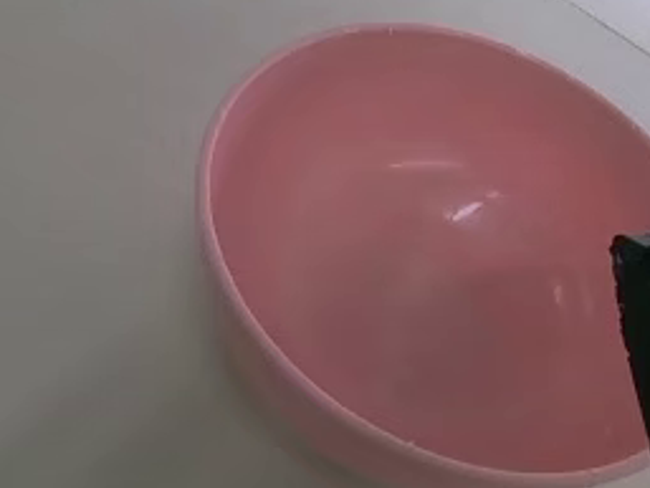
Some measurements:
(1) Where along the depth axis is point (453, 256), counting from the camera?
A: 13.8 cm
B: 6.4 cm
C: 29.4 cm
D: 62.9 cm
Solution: C
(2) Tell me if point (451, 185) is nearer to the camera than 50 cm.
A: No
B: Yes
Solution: B
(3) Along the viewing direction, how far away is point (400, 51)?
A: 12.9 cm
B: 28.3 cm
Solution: B
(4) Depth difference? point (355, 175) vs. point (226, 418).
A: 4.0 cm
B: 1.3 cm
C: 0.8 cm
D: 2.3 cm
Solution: A
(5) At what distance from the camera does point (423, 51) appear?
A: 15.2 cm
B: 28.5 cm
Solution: B
